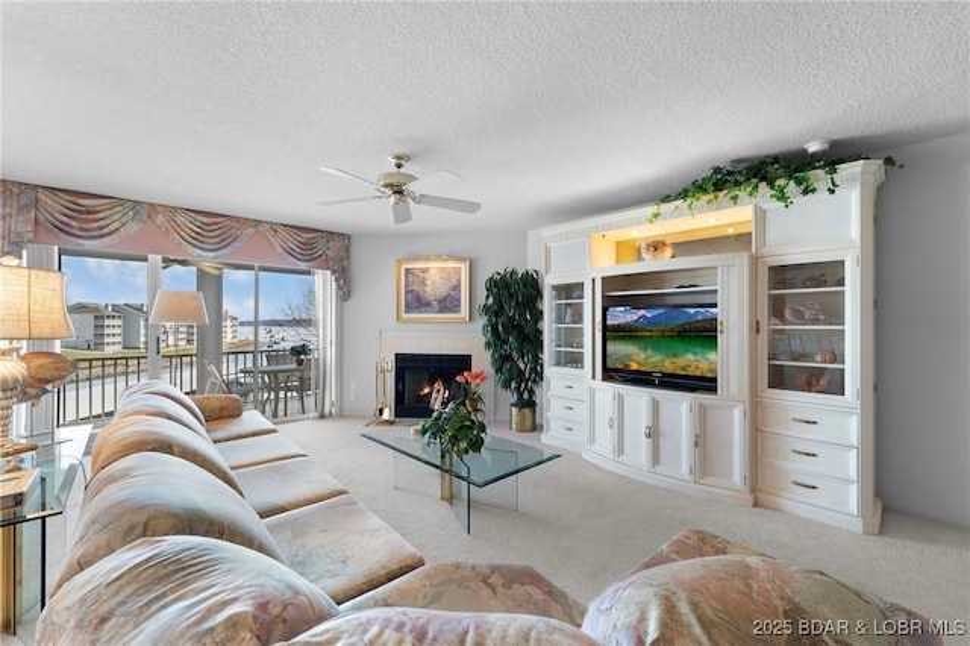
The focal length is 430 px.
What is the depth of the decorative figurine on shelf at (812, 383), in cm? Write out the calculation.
Opposite edges: (795, 380), (827, 382)
Physical size ~ 20.6 cm
Size in the image = sqrt((827 - 795)**2 + (382 - 380)**2) = 32 px
Depth = focal length * physical size / size in the image = 430 * 20.6 / 32 = 276.8 cm
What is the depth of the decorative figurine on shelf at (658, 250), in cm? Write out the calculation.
Opposite edges: (638, 252), (673, 248)
Physical size ~ 29.9 cm
Size in the image = sqrt((673 - 638)**2 + (252 - 248)**2) = 35 px
Depth = focal length * physical size / size in the image = 430 * 29.9 / 35 = 367.3 cm
